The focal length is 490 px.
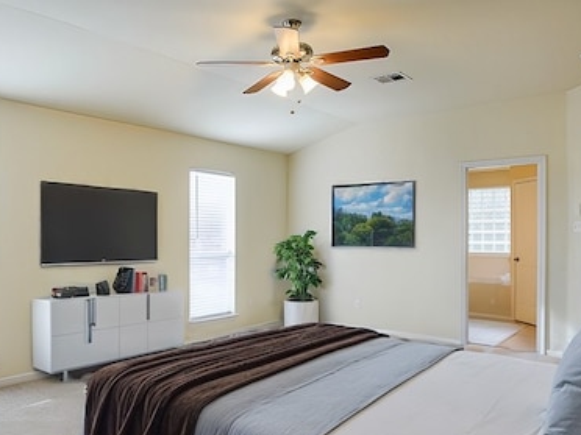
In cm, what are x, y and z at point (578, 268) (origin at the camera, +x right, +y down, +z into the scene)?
(285, 53, 511)

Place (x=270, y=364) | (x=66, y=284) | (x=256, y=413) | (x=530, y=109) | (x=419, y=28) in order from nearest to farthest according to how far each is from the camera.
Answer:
(x=256, y=413) → (x=270, y=364) → (x=419, y=28) → (x=66, y=284) → (x=530, y=109)

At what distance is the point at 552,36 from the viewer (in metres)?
3.99

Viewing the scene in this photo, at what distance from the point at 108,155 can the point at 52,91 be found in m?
0.96

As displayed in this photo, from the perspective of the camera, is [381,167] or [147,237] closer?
[147,237]

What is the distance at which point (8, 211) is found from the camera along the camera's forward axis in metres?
4.19

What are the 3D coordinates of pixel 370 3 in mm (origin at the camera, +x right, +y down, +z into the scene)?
(507, -1374, 3345)

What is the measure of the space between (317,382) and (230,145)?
458 cm

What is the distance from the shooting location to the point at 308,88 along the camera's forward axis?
366 cm

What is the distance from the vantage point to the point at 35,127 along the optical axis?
175 inches

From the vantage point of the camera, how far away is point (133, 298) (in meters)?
4.80

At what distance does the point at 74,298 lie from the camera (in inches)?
171

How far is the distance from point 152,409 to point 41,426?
1.64 meters

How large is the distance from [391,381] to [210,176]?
434 centimetres

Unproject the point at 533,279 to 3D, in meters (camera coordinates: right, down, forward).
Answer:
(3.65, 0.97, 7.69)

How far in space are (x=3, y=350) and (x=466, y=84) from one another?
5.04m

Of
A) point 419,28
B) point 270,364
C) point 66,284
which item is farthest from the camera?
point 66,284

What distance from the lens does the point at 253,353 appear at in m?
2.82

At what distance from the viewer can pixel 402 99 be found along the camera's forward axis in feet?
18.4

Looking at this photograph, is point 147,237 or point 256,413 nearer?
point 256,413

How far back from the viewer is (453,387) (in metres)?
2.37

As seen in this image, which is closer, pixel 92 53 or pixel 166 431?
pixel 166 431

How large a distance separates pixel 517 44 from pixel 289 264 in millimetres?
3736
